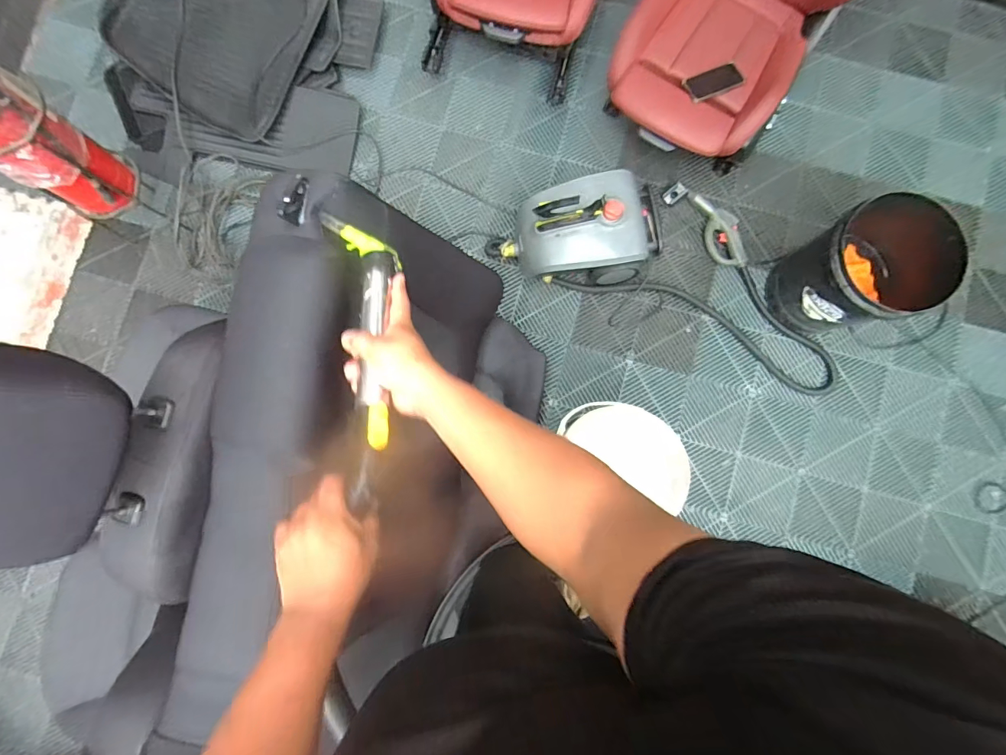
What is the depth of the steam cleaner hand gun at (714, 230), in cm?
141.9
